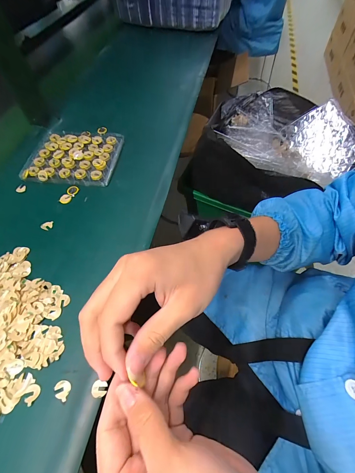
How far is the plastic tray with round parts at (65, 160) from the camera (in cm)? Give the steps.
Edges: (20, 177), (123, 137)
Real span ≈ 22.3 cm
Span in pixels = √((123 − 20)² + (177 − 137)²) = 110 px
Focal length ≈ 230 px
Depth = focal length × real span / span in pixels = 230 × 22.3 / 110 = 46.6 cm
